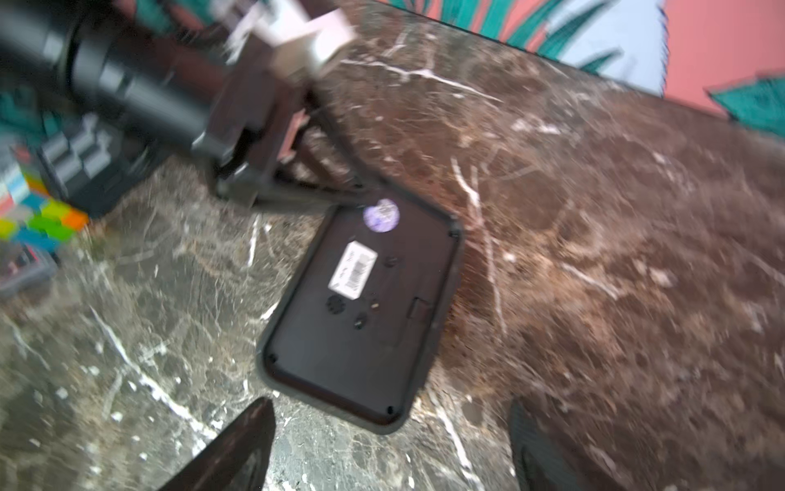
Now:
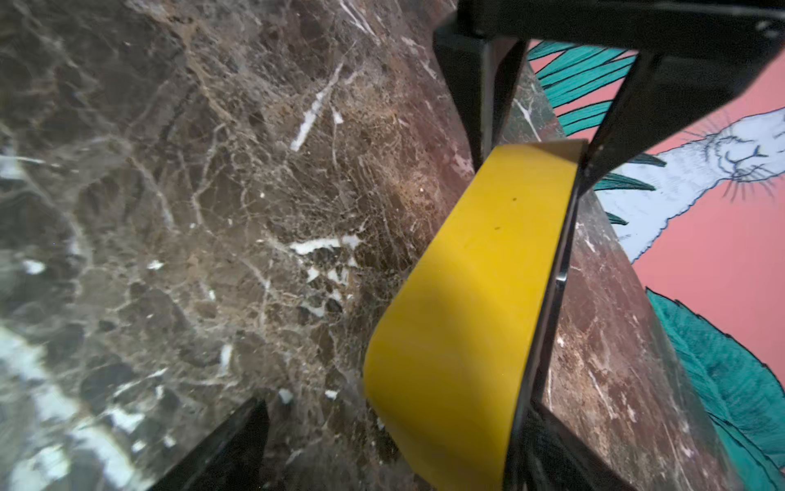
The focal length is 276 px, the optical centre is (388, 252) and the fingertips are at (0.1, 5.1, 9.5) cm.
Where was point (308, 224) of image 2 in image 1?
[266, 300]
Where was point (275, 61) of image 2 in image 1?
[230, 225]
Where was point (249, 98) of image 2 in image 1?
[224, 256]
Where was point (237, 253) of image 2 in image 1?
[238, 336]
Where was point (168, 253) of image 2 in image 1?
[213, 352]
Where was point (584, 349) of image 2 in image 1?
[550, 246]
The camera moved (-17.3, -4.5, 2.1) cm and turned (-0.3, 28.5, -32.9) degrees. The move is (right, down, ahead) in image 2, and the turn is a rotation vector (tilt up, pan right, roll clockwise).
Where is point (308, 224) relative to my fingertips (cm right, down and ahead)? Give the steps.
Match in image 1: (266, 300)
Lens distortion: small
With the camera's turn undone = (266, 300) rotated by (0.3, -28.5, 32.9) degrees = (28, 158)
Disparity in x = 28 - 308 = -280 px
Pixels from centre = 28 - 388 = -360 px
Depth = (focal length * move right - pixels from centre * move ahead) / disparity = (276 * (-17.3) - (-360) * 2.1) / (-280) = (-4774.8 - (-756)) / (-280) = -4018.8 / (-280) = 14.4 cm
Right of the camera ≈ -4.2 cm
Down from the camera ≈ -1.3 cm
Offset = (right, down, depth) - fingertips = (-4.2, -1.3, 14.4) - (0.1, 5.1, 9.5) = (-4.3, -6.4, 4.9) cm
If I closed now, would that point be between the fingertips? no
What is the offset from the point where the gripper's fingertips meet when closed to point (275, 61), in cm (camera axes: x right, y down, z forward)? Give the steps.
Match in image 1: (230, 225)
Lens distortion: small
With the camera's turn undone = (230, 225) rotated by (0.3, -28.5, 32.9) degrees = (35, 26)
Disparity in x = 35 - 275 = -240 px
Pixels from centre = 35 - 388 = -353 px
Depth = (focal length * move right - pixels from centre * move ahead) / disparity = (276 * (-17.3) - (-353) * 2.1) / (-240) = (-4774.8 - (-741.3)) / (-240) = -4033.5 / (-240) = 16.8 cm
Right of the camera ≈ -6.9 cm
Down from the camera ≈ -10.8 cm
Offset = (right, down, depth) - fingertips = (-6.9, -10.8, 16.8) - (0.1, 5.1, 9.5) = (-7.0, -15.9, 7.3) cm
If I closed now, would that point be between the fingertips? no
